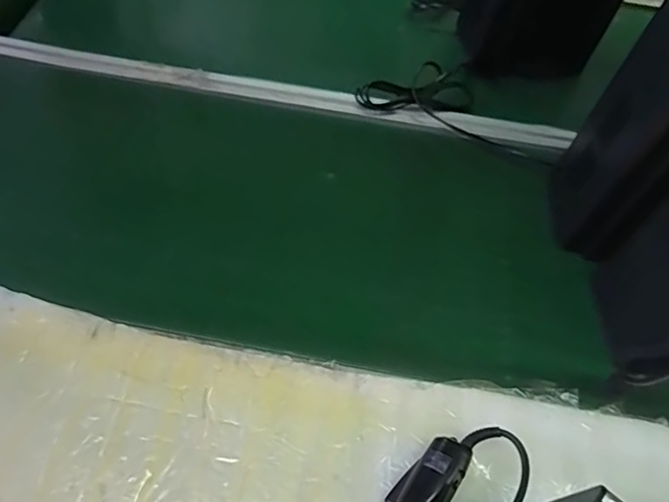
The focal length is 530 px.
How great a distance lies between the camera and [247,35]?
1096 millimetres

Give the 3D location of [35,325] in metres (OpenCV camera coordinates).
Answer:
(-0.314, 0.079, 0.522)

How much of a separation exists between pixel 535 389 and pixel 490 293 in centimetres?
13.1

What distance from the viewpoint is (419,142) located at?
750mm

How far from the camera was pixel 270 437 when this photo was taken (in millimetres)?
486

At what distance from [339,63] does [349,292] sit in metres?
0.69

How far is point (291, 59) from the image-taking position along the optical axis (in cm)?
114.3

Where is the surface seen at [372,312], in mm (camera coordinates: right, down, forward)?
(43, 73, 606)

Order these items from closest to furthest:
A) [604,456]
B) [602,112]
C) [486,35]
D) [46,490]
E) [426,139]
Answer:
[46,490] → [604,456] → [602,112] → [426,139] → [486,35]

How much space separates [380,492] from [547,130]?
0.60m

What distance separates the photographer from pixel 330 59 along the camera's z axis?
1.15 meters

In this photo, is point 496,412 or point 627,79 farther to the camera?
point 627,79

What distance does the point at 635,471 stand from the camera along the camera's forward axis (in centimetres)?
51.3

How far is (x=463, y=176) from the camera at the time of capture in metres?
0.74

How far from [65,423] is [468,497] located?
39.0 centimetres

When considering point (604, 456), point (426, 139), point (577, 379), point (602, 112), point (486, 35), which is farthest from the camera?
point (486, 35)

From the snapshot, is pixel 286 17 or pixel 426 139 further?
pixel 286 17

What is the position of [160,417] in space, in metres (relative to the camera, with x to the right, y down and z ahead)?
(-0.171, 0.164, 0.489)

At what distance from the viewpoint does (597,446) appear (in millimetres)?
520

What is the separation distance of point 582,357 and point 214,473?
417 mm

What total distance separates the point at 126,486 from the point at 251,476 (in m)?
0.12

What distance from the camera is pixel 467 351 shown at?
1.936 feet
